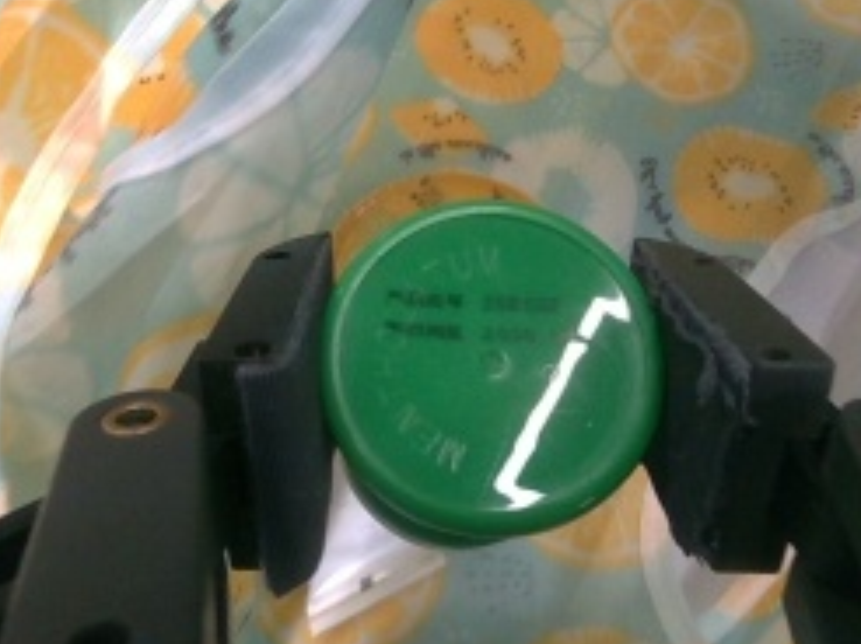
[request] Before I do anything, I need to know how wide the green cap near (495,365) is. (in centimeters) Tell me briefly.
[reply] The green cap near (495,365): about 3.5 cm.
[request] How far from the camera would you say the green cap near (495,365) is, in centimeters? Tell me briefly.
[reply] Estimated at 7.9 cm.
